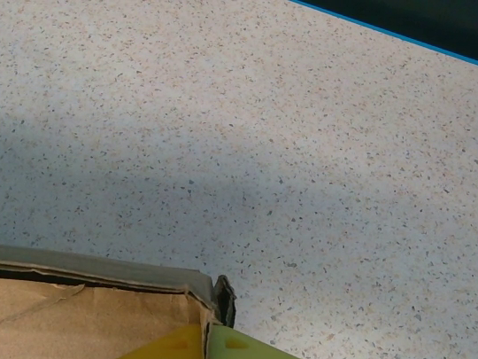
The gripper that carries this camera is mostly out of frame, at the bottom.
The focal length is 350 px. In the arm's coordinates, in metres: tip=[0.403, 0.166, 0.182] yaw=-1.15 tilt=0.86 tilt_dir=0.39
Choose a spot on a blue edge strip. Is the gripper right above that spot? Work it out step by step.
Blue edge strip: pixel (376, 28)
Spot straight below the gripper: (199, 357)
Error right in the picture ≈ 0.197 m
Error up in the picture ≈ 0.332 m
Picture right, in the arm's axes = (cos(yaw), sin(yaw)) = (cos(-1.15), sin(-1.15)) = (0.408, -0.913)
Picture up, in the arm's axes = (-sin(yaw), cos(yaw)) = (0.913, 0.408)
Move = error right × picture right + error up × picture up = 0.197 × (0.408, -0.913) + 0.332 × (0.913, 0.408) = (0.383, -0.044) m
New position = tip + move = (0.403, 0.166) + (0.383, -0.044) = (0.786, 0.122) m
Length of the move = √(0.383² + (-0.044)²) = 0.386 m
Lined up (within 0.02 m)? 0.386 ≥ 0.02, so no
